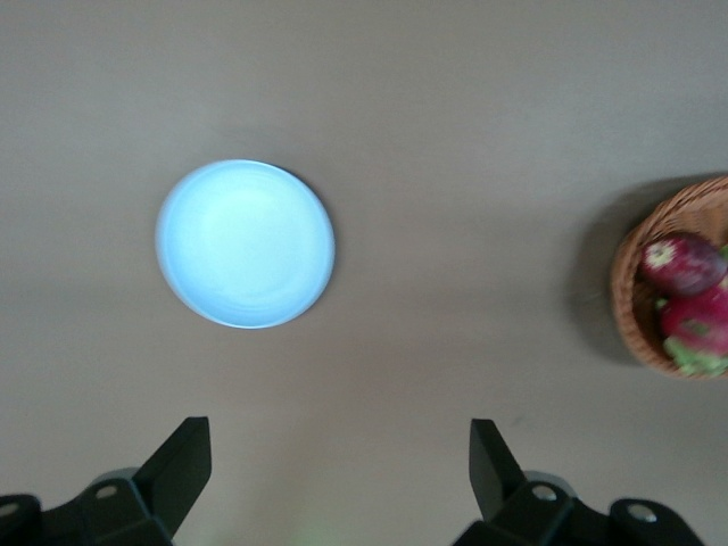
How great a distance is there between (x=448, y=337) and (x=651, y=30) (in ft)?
1.418

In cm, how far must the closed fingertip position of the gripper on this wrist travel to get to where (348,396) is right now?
43.4

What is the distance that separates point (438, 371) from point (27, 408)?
53.7 centimetres

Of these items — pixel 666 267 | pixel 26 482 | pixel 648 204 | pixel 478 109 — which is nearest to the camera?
pixel 666 267

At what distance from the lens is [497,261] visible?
557 millimetres

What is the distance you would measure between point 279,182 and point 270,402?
286 millimetres

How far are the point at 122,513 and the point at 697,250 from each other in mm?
541

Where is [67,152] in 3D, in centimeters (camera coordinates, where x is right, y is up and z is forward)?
(-34.4, 14.3, 50.2)

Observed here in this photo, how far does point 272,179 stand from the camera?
50.9 centimetres

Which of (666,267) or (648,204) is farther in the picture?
(648,204)

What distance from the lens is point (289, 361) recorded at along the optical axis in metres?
0.572

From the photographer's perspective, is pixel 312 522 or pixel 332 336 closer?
pixel 332 336

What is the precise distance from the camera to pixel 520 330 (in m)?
0.579

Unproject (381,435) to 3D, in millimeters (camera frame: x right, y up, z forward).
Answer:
(19, -215, 602)

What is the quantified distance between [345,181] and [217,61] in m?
0.193

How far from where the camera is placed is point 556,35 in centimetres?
50.2

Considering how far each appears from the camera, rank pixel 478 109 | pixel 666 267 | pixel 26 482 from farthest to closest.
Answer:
pixel 26 482
pixel 478 109
pixel 666 267

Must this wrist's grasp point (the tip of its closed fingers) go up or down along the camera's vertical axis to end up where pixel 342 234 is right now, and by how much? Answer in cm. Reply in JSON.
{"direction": "up", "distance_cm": 11.5}

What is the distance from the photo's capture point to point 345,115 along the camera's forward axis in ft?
1.671

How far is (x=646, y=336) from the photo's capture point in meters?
0.542

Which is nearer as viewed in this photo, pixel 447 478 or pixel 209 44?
pixel 209 44

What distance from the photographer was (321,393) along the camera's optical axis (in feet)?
1.917

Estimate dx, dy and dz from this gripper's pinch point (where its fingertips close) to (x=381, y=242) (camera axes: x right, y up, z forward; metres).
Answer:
(0.028, 0.105, 0.380)

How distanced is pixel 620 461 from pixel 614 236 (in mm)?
328

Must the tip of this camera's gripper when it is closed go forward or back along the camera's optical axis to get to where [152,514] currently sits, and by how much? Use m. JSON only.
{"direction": "back", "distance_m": 0.053}

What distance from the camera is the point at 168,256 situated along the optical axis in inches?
20.14

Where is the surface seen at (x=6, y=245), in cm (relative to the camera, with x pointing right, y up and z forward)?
(-43.0, 3.9, 52.0)
